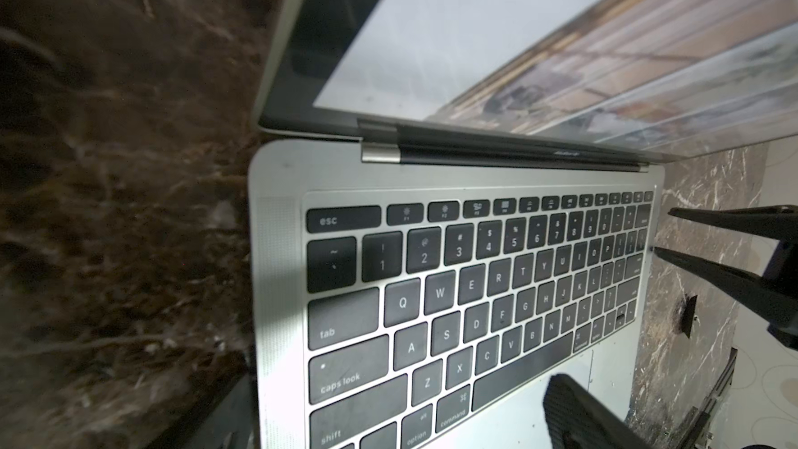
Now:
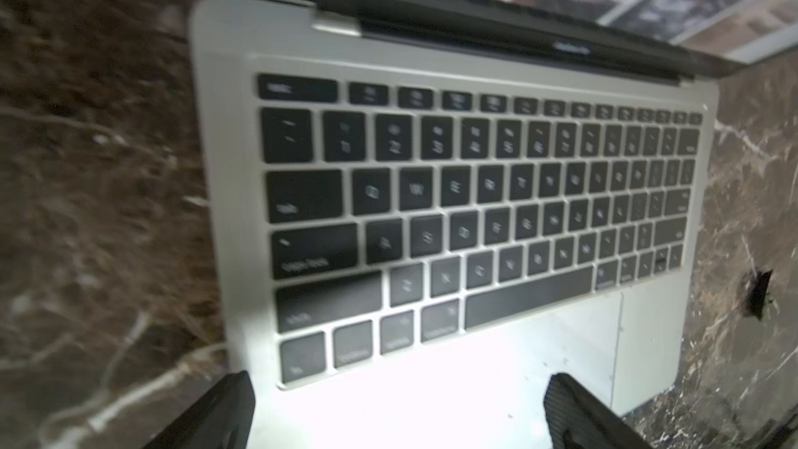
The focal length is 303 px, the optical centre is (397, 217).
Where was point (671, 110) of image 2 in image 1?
[632, 191]
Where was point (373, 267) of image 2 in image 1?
[399, 372]
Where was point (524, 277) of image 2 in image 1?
[521, 353]
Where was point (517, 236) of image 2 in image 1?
[518, 318]
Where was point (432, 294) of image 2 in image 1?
[448, 386]
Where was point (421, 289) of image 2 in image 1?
[438, 383]
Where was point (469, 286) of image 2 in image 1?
[477, 371]
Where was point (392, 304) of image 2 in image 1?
[413, 402]
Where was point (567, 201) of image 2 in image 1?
[556, 280]
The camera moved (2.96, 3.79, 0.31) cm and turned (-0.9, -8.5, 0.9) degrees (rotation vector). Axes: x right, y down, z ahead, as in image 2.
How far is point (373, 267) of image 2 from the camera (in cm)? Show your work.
Match in image 1: (399, 372)
Lens distortion: small, but non-square pixels can throw off triangulation
Depth ≈ 11.9 cm
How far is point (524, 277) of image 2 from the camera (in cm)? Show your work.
Match in image 1: (521, 353)
Lens distortion: small, but non-square pixels can throw off triangulation
Depth ≈ 15.4 cm
